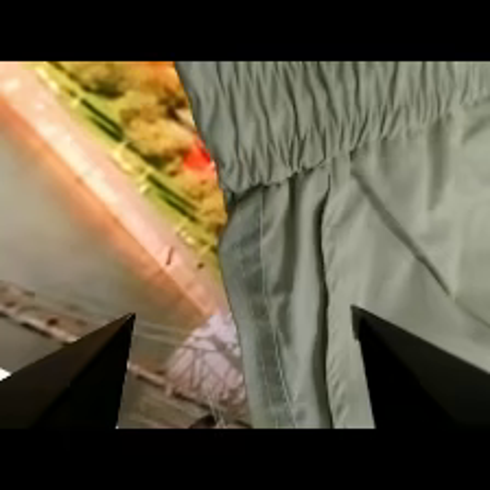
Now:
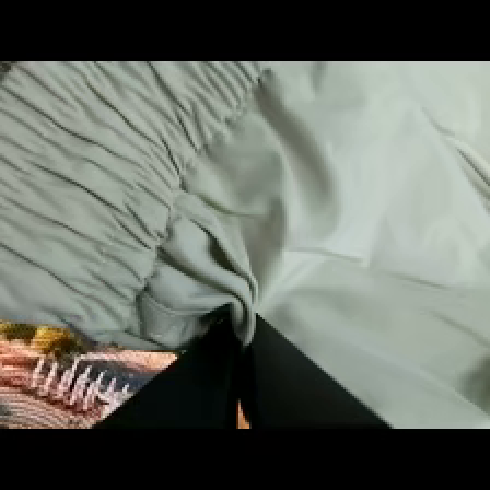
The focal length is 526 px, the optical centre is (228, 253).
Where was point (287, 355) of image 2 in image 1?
on the gripper
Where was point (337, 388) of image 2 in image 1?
on the gripper
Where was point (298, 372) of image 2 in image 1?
on the gripper
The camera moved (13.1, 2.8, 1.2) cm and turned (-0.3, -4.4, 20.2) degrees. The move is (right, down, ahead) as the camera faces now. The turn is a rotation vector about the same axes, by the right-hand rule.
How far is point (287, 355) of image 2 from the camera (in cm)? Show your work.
Match in image 1: it moves with the camera, so can't triangulate
Depth by eye ≈ 13.9 cm
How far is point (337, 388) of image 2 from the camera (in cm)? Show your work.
Match in image 1: it moves with the camera, so can't triangulate
Depth by eye ≈ 12.9 cm
